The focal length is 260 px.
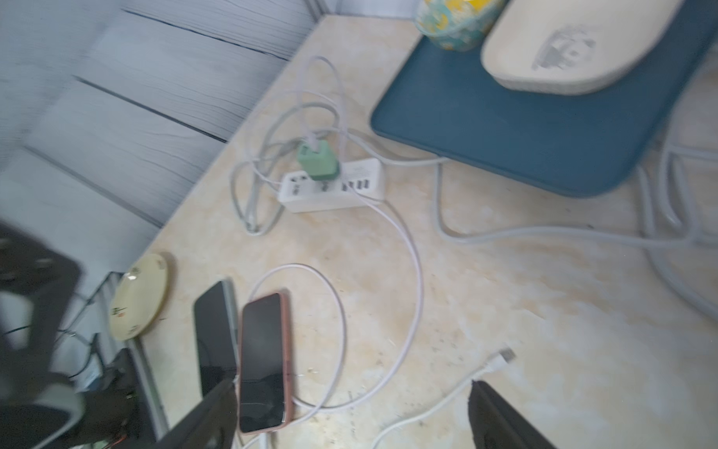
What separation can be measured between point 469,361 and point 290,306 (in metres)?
0.221

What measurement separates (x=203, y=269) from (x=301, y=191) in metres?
0.231

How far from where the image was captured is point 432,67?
380mm

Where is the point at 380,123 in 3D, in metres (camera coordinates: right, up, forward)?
(0.031, 0.137, 0.391)

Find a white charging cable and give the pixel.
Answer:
(430, 408)

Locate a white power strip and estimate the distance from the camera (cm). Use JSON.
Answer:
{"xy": [333, 185], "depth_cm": 35.4}

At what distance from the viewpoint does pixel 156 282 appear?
1.549 ft

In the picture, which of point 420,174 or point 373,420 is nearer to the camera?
point 373,420

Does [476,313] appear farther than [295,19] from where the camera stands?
No

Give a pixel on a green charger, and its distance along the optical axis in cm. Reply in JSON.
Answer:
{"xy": [319, 164], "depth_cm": 33.3}

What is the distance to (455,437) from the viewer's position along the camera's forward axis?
223mm

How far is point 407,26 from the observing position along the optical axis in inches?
18.04

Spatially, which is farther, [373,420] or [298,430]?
[298,430]

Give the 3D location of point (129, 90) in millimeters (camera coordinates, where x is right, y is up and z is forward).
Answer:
(-408, 221, 468)

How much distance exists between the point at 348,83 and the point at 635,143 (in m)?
0.388

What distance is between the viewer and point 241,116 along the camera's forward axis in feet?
1.991

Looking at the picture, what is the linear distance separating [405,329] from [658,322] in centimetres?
19.6

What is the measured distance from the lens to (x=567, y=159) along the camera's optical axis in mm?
247

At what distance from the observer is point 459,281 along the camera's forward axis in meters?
0.270

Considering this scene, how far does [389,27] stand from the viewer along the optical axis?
0.481 meters
